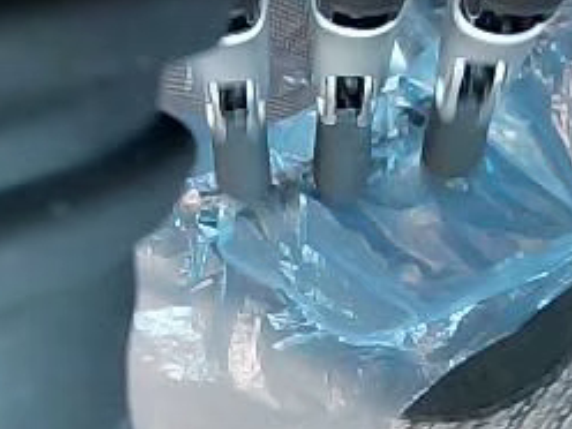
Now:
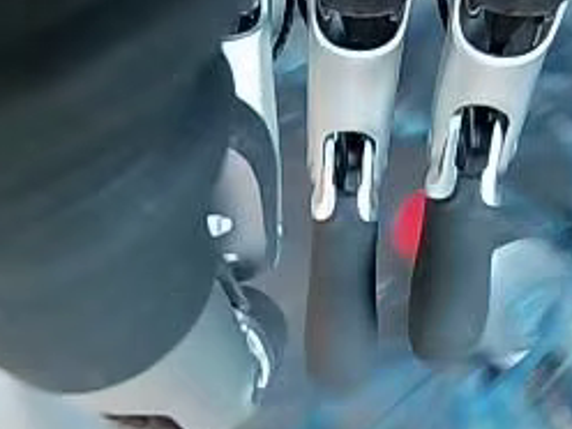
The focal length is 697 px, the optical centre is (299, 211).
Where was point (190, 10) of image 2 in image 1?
on the gripper
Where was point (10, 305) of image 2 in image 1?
on the gripper
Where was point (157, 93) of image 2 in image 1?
on the gripper
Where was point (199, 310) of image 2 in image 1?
moved
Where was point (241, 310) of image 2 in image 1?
on the gripper
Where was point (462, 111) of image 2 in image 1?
on the gripper
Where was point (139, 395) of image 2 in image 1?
on the gripper
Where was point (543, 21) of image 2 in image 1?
on the gripper
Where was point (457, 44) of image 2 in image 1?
on the gripper
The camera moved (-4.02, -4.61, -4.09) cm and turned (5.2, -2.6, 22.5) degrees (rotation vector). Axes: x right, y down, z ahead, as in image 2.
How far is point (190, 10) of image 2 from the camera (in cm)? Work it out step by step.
Same point in image 1: it moves with the camera, so can't triangulate
Depth ≈ 5.7 cm
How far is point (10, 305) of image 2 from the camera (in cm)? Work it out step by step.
Same point in image 1: it moves with the camera, so can't triangulate
Depth ≈ 6.2 cm
